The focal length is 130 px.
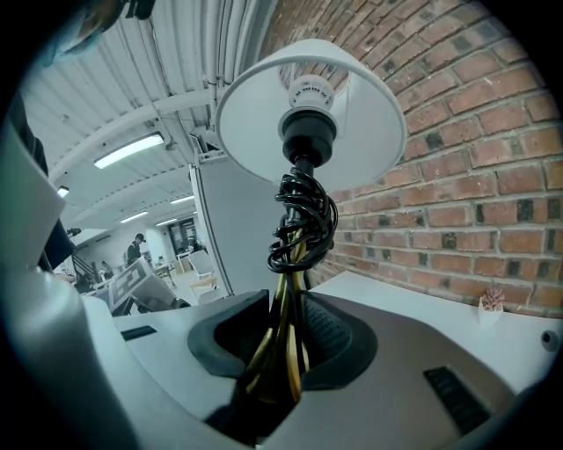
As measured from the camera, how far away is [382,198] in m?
0.35

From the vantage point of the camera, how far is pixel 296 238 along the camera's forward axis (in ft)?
0.32

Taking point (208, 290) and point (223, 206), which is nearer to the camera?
point (223, 206)

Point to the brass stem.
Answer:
[287, 347]

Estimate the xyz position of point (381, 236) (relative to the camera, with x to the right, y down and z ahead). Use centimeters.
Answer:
(32.4, 4.0, 38.0)

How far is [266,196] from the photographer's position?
0.85 meters

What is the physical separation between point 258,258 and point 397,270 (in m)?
0.72

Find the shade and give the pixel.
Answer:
(255, 112)

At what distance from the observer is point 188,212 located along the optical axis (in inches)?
136.42

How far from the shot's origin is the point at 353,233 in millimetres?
498

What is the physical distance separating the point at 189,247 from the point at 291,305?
15.026 feet

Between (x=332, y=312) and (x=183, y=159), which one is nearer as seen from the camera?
(x=332, y=312)

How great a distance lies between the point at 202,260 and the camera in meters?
1.85

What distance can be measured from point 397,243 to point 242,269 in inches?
30.94

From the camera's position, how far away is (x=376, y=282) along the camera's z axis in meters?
0.41

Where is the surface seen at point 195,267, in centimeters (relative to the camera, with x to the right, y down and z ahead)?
(-128.5, 63.0, 169.6)

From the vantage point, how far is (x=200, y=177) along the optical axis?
70.6cm

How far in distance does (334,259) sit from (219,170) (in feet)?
2.80

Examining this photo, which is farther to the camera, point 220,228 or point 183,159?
point 183,159
